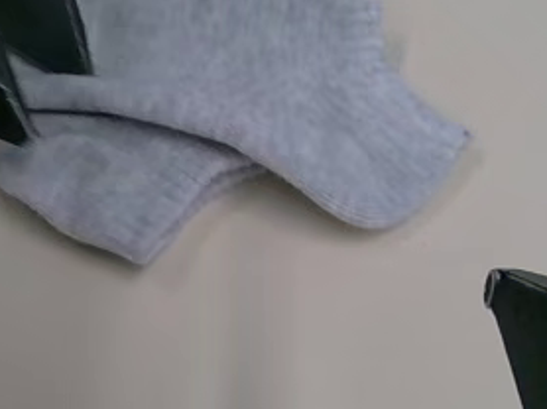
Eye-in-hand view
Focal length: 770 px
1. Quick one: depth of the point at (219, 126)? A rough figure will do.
roughly 21cm
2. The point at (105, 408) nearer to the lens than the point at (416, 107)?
yep
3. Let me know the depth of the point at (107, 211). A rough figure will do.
roughly 20cm
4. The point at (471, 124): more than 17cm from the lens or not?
yep
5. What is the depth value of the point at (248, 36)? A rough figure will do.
roughly 24cm
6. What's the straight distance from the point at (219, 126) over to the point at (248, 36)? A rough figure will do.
roughly 4cm
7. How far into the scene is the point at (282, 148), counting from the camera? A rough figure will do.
roughly 22cm
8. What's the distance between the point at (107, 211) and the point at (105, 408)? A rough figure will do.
roughly 5cm
